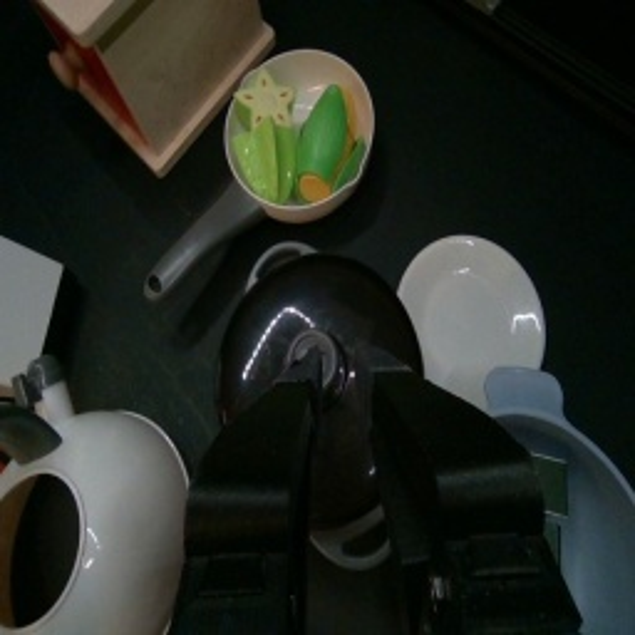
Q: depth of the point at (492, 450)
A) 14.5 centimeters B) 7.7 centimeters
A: B)
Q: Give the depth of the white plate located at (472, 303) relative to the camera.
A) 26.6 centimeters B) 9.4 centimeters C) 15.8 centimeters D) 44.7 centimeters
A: A)
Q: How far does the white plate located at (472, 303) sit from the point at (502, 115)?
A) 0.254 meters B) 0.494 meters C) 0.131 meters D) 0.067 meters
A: C)
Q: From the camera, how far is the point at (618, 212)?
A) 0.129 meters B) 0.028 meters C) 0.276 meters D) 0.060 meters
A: C)
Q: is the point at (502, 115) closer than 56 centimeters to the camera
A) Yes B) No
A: A)
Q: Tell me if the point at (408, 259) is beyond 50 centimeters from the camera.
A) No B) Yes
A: A)
